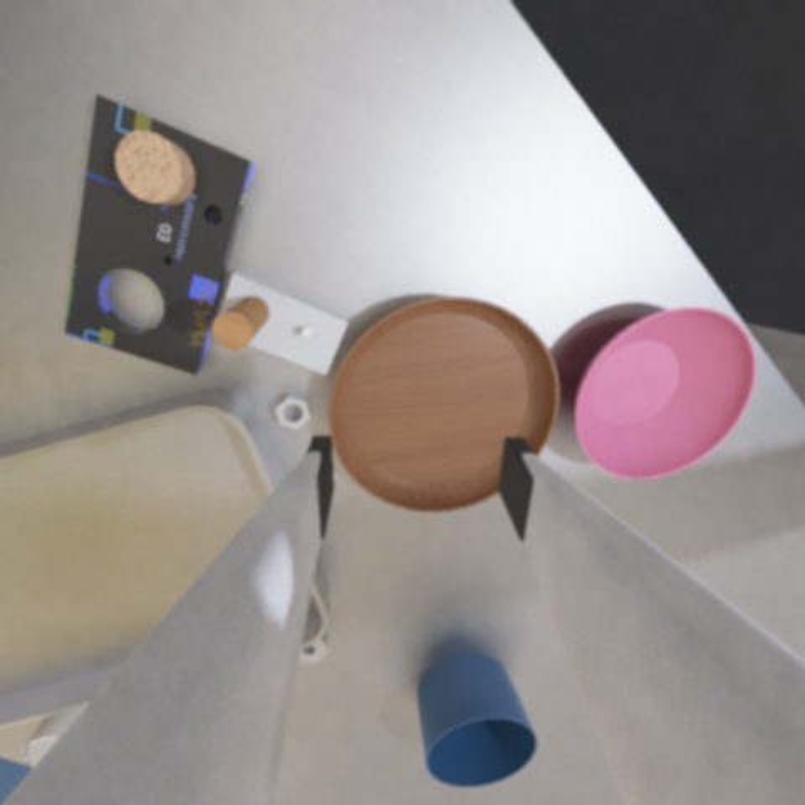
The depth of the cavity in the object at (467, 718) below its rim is 48 millimetres.
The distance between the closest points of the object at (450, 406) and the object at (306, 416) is 14 millimetres.
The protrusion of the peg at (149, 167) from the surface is 18 millimetres.
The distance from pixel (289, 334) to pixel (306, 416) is 55 millimetres.
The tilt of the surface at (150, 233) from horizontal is 0°.
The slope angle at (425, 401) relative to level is 0°.
